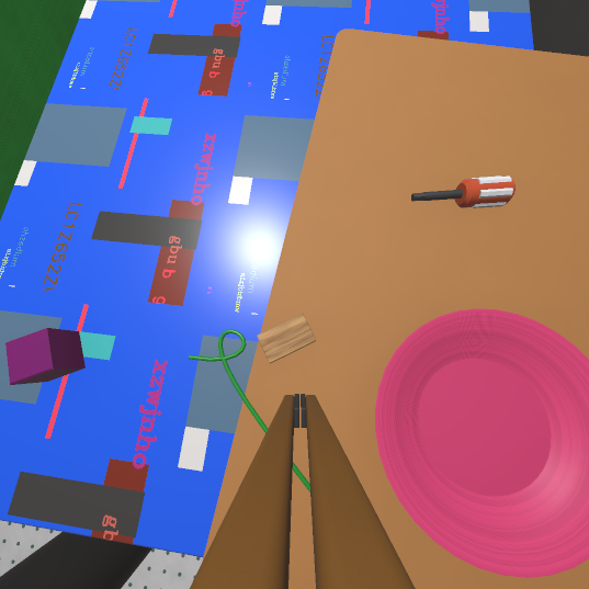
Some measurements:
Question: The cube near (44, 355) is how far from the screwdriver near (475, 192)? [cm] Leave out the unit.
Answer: 37.3

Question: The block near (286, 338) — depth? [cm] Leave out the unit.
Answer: 22.3

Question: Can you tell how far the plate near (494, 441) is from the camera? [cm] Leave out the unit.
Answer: 21.0

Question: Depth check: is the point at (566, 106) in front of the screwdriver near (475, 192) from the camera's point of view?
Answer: no

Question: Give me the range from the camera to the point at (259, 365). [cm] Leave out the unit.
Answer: 23.1

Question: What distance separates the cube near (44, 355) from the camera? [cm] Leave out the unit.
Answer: 20.5

